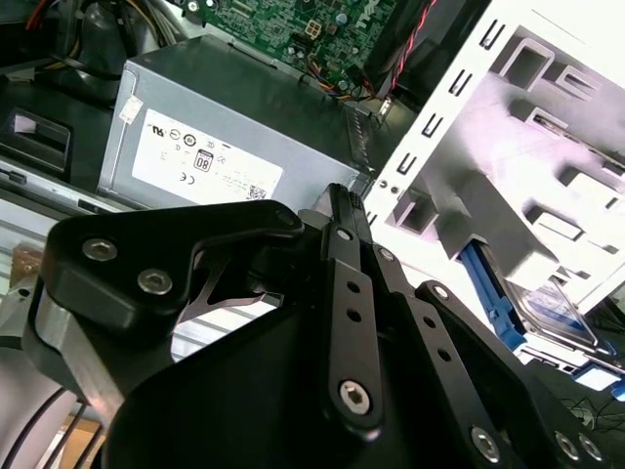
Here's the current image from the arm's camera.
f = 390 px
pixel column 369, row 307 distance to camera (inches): 3.6
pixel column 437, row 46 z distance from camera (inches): 7.0
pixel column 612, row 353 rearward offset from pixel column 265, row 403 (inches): 9.7
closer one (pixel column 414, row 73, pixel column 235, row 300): pixel column 235, row 300
